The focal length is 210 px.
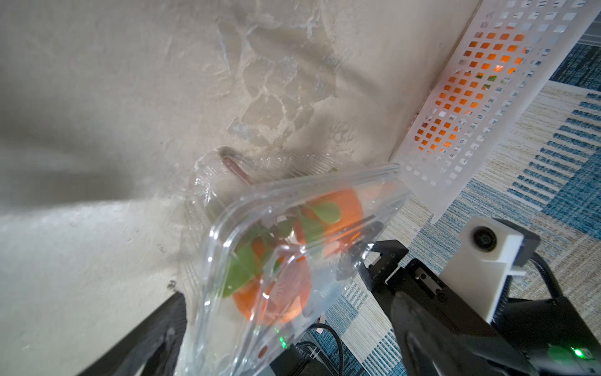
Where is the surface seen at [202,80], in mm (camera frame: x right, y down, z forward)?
(-39, -42, 92)

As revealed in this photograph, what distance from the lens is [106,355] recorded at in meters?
0.062

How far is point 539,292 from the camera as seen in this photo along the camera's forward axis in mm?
417

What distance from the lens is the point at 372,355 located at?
2.119 ft

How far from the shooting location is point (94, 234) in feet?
0.311

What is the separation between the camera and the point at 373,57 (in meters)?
0.173

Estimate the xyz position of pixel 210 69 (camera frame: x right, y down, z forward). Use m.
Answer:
(-0.035, -0.046, 0.092)

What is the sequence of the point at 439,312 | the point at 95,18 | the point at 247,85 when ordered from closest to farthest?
the point at 95,18
the point at 247,85
the point at 439,312

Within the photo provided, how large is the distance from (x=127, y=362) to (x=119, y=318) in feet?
0.322

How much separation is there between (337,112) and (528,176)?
1.680ft

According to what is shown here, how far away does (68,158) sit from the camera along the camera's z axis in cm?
7.5

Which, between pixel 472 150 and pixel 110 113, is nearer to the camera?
pixel 110 113

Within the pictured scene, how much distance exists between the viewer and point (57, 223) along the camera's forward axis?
0.273ft

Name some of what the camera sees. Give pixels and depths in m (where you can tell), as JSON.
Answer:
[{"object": "oranges", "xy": [348, 212]}, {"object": "basket", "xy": [432, 188], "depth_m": 0.304}, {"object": "clamshell box", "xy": [212, 260]}]

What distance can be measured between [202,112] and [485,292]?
0.903 feet

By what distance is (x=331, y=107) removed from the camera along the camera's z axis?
16.7 centimetres

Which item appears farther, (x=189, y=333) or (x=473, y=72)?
(x=473, y=72)

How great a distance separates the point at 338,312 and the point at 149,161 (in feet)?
2.575
